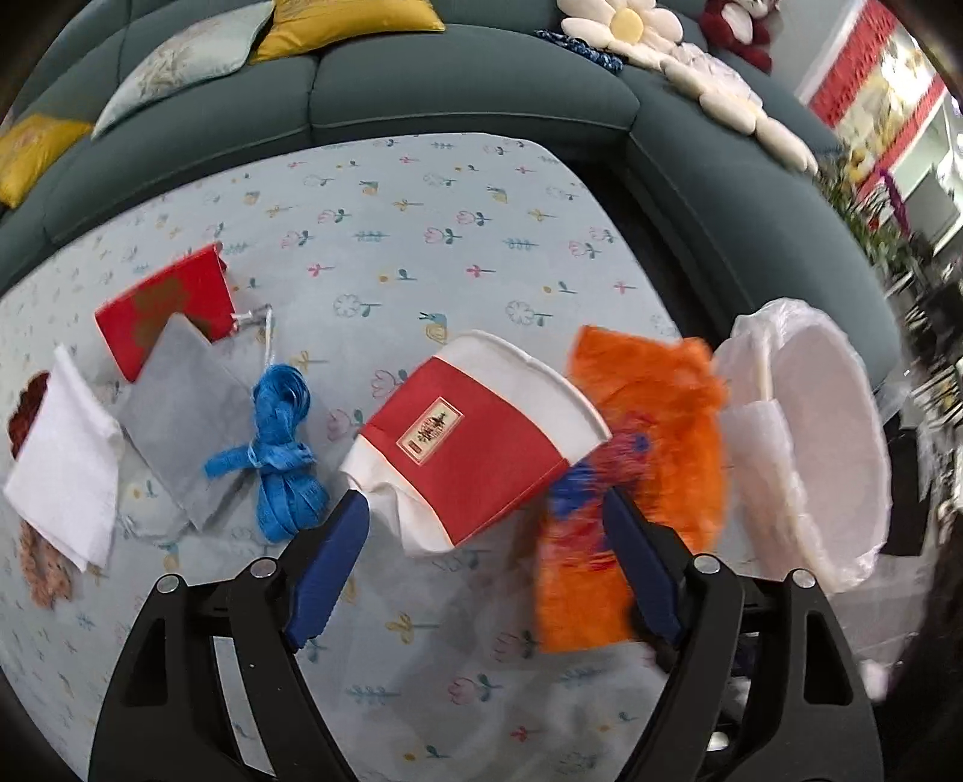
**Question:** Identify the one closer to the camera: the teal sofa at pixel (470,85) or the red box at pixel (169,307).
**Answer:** When the teal sofa at pixel (470,85) and the red box at pixel (169,307) are compared by distance to the camera, the closer is the red box.

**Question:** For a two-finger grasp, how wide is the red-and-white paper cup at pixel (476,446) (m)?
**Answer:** To fit around the red-and-white paper cup at pixel (476,446), the fingers should spread 0.074 m.

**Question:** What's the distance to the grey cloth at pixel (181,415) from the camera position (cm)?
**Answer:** From the lens, the grey cloth at pixel (181,415) is about 14.7 cm away.

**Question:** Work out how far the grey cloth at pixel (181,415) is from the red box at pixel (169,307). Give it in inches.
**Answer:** The estimated distance from the red box at pixel (169,307) to the grey cloth at pixel (181,415) is 2.3 in.

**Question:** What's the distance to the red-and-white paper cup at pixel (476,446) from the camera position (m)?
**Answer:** The z-distance from the camera to the red-and-white paper cup at pixel (476,446) is 0.131 m.

